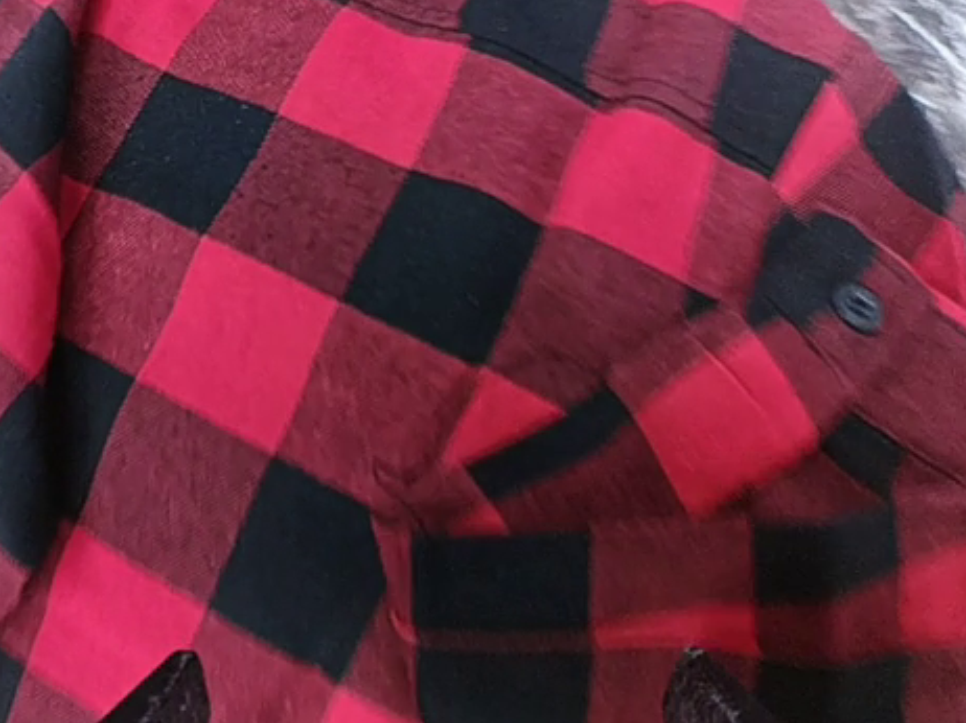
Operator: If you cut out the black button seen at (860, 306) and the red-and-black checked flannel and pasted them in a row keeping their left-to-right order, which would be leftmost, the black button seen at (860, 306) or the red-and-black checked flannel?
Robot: The red-and-black checked flannel
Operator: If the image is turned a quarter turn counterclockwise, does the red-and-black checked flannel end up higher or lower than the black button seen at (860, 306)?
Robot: Lower
